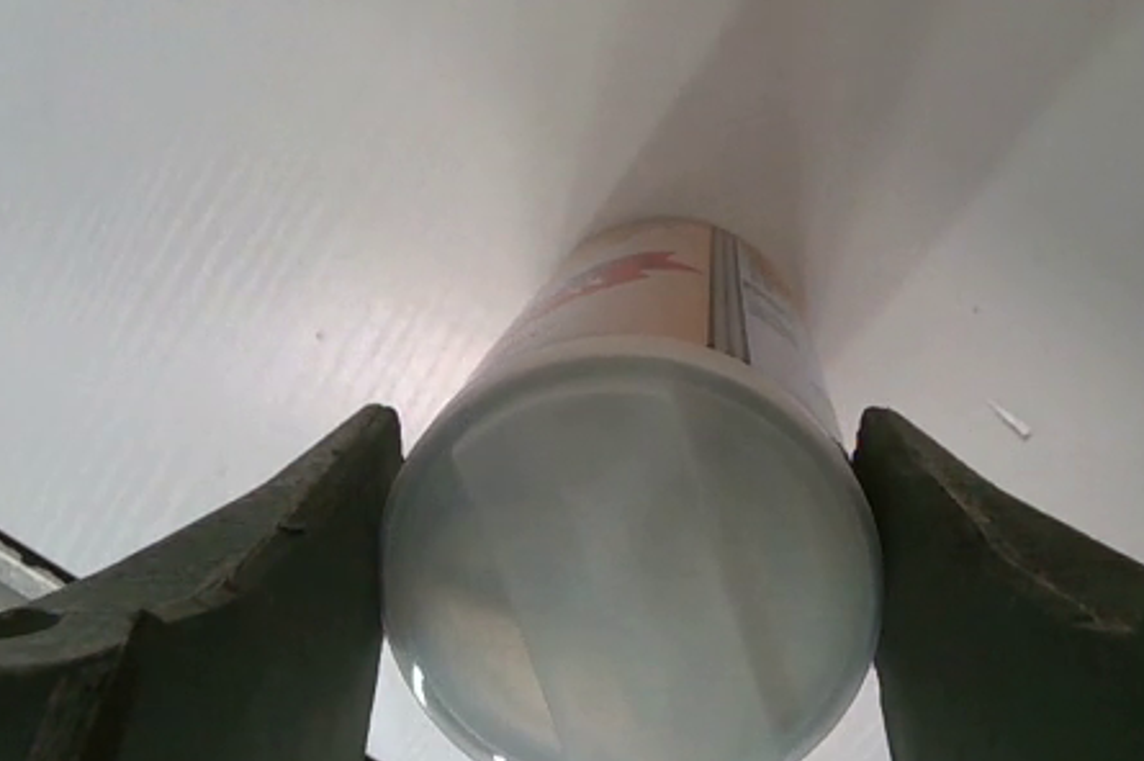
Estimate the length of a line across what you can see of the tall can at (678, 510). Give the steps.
Physical size ≈ 6.1 cm
Opposite edges: (387, 610), (845, 454)
Size in pixels = sqrt((845 - 387)^2 + (610 - 454)^2) = 484 px
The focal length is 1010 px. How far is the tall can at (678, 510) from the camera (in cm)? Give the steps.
Distance from the camera = focal length * physical size / size in pixels = 1010 * 6.1 / 484 = 12.7 cm
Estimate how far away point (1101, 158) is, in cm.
22.6
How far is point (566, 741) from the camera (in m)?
0.13
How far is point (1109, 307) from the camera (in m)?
0.23
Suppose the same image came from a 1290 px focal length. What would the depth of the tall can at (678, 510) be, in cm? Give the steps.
Distance from the camera = focal length * physical size / size in pixels = 1290 * 6.1 / 484 = 16.3 cm
